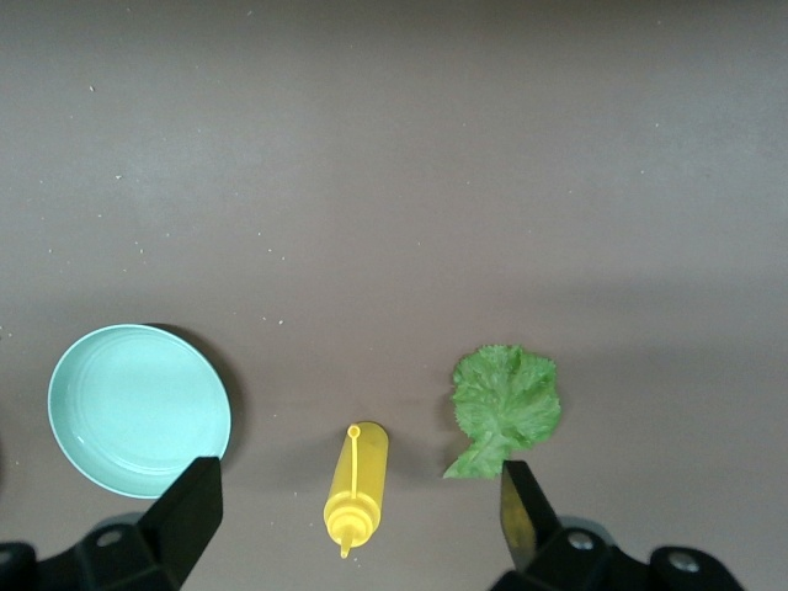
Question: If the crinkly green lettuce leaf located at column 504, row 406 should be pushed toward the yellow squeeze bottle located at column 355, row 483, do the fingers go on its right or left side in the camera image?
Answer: Right.

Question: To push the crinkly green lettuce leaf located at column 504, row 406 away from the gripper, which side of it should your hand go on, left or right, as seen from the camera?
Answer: Left.

